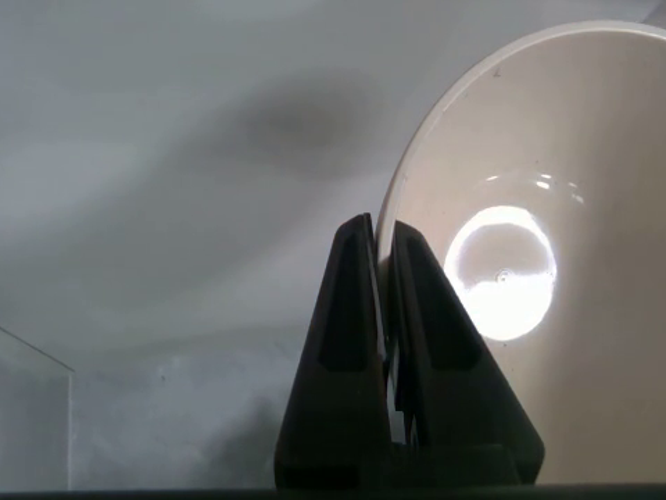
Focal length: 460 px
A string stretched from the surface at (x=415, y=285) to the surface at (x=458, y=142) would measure 6.5 cm.
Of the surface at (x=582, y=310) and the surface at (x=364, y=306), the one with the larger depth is the surface at (x=582, y=310).
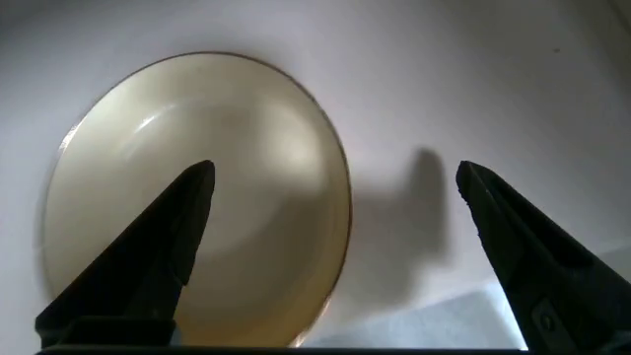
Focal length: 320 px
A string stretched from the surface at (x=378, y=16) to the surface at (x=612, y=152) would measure 11.9 cm.
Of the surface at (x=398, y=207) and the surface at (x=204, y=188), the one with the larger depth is the surface at (x=398, y=207).
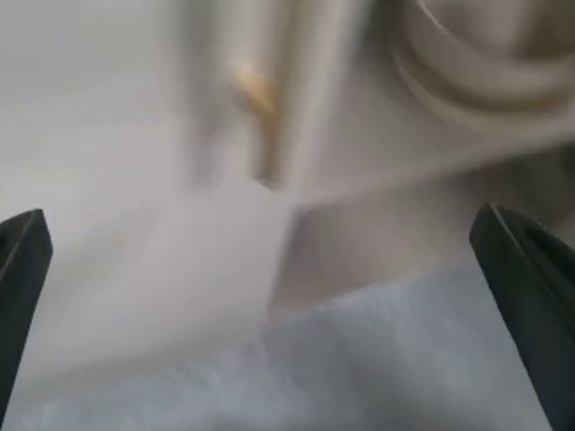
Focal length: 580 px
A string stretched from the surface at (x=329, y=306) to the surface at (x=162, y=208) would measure 52.7 cm.
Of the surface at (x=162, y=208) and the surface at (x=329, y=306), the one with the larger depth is the surface at (x=329, y=306).
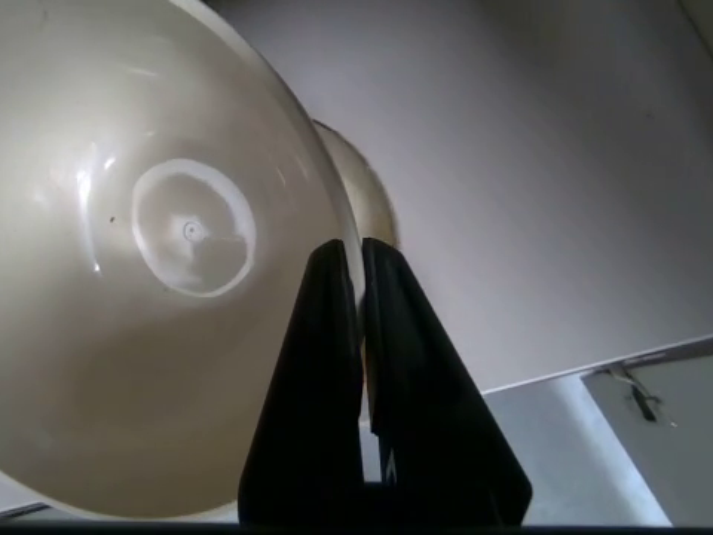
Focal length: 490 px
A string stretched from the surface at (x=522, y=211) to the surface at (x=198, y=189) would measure 12.2 cm.
